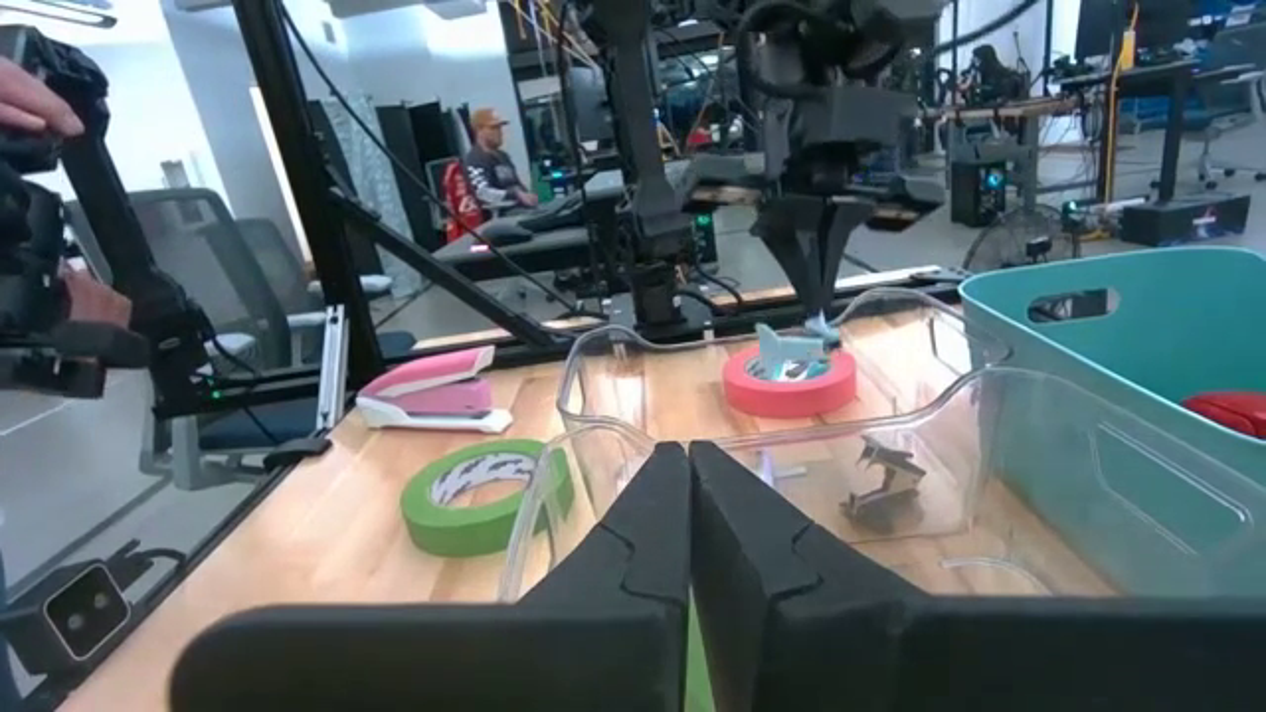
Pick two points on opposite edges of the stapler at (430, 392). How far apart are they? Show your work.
Real size: about 7.1 cm
Edge pixels: (424, 358), (437, 430)
Size in pixels = sqrt((437 - 424)^2 + (430 - 358)^2) = 73 px
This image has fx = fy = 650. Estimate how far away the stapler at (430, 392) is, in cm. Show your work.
Depth = focal length * real size / size in pixels = 650 * 7.1 / 73 = 63.2 cm
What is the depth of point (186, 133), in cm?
377.1
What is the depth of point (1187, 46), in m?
3.43
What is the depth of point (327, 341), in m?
0.73
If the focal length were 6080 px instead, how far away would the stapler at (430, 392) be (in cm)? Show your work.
Depth = focal length * real size / size in pixels = 6080 * 7.1 / 73 = 591.3 cm
